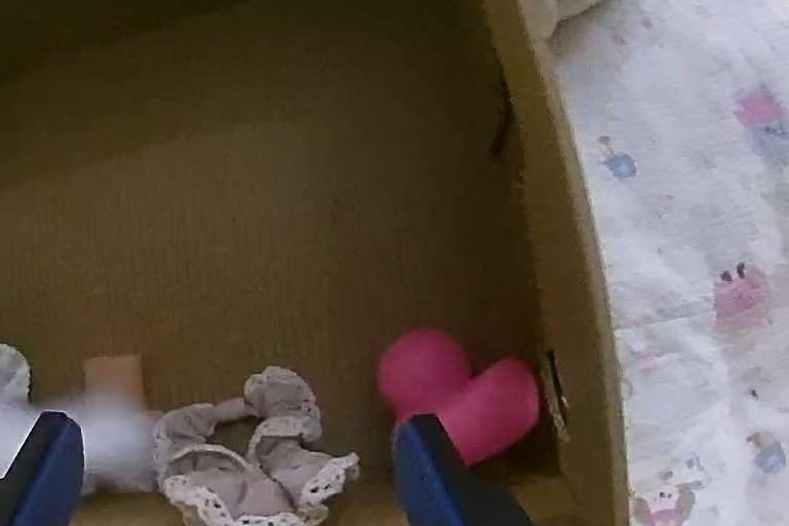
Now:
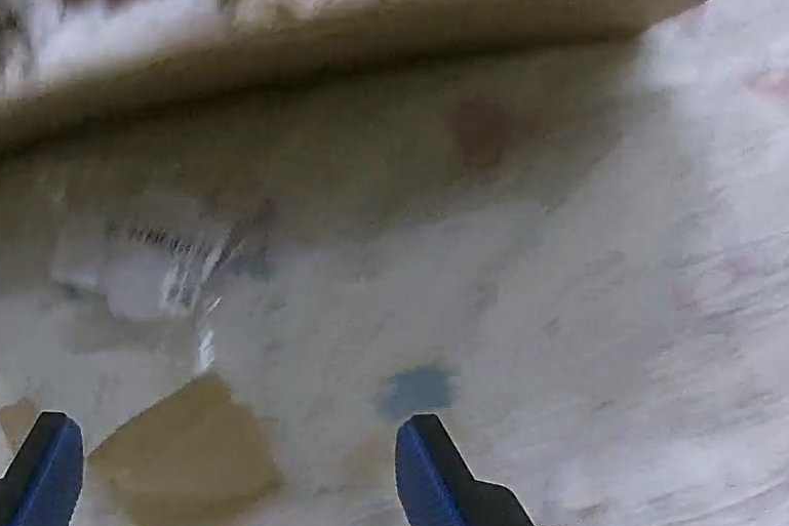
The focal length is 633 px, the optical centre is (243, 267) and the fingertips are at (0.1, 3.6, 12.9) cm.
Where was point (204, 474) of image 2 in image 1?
out of view
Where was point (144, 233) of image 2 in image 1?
out of view
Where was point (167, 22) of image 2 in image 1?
[112, 460]
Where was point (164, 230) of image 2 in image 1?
out of view
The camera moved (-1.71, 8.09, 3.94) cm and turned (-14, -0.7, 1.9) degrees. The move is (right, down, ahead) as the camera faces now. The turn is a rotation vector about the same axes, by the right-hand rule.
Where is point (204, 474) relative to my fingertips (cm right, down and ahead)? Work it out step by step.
Same point in image 1: out of view, so can't triangulate
Depth ≈ 15.0 cm
Right of the camera ≈ -0.9 cm
Down from the camera ≈ 5.1 cm
From the fingertips = (right, down, depth) - fingertips = (-0.9, 5.1, 15.0) - (0.1, 3.6, 12.9) = (-1.0, 1.5, 2.1) cm
Is that point where the fingertips would close? no
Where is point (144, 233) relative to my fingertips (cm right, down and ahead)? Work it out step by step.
Same point in image 1: out of view, so can't triangulate
Depth ≈ 17.5 cm
Right of the camera = (x - centre x) × depth / focal length = (144 - 243) × 17.5 / 633 = -2.7 cm
Down from the camera = (y - centre y) × depth / focal length = (233 - 267) × 17.5 / 633 = -0.9 cm
From the fingertips = (right, down, depth) - fingertips = (-2.7, -0.9, 17.5) - (0.1, 3.6, 12.9) = (-2.8, -4.5, 4.6) cm
Is that point where the fingertips would close? no
